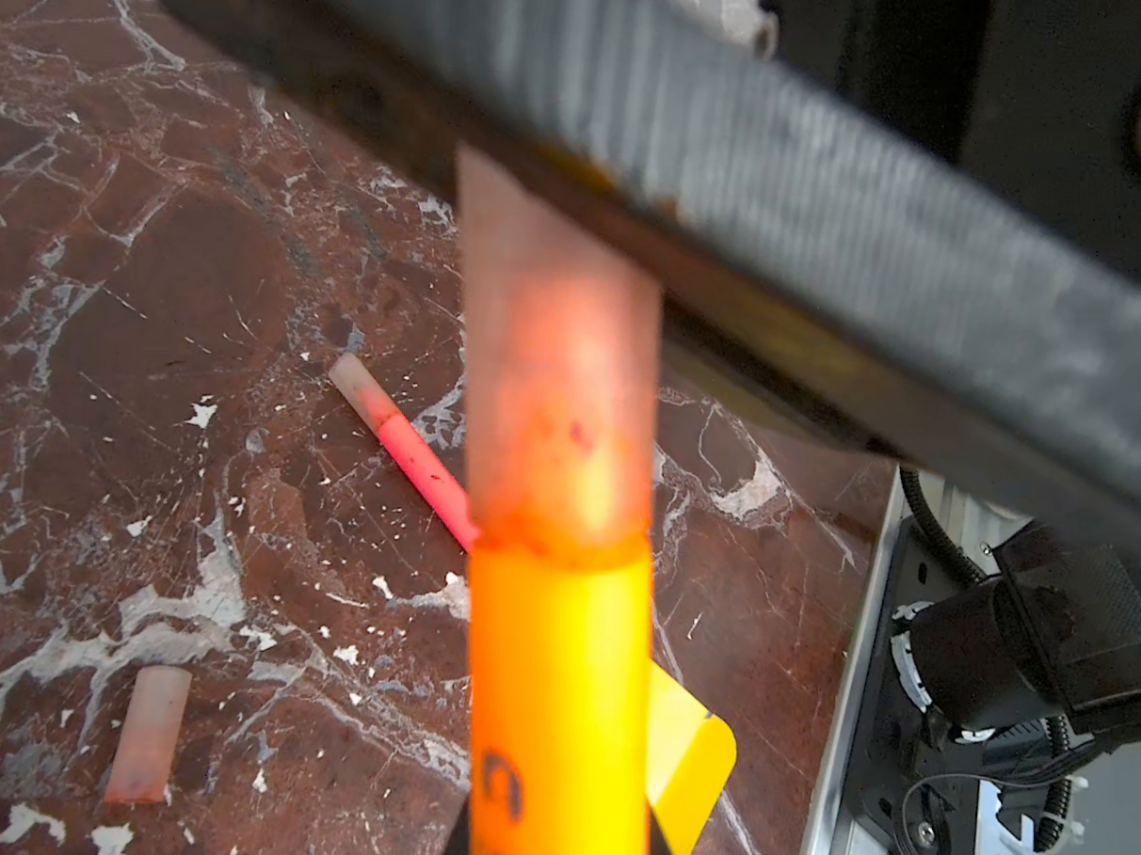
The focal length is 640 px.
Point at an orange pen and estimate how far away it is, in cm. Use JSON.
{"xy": [560, 309], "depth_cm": 4.4}
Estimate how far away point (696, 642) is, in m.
0.310
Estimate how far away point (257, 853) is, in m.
0.201
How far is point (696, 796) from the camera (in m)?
0.250
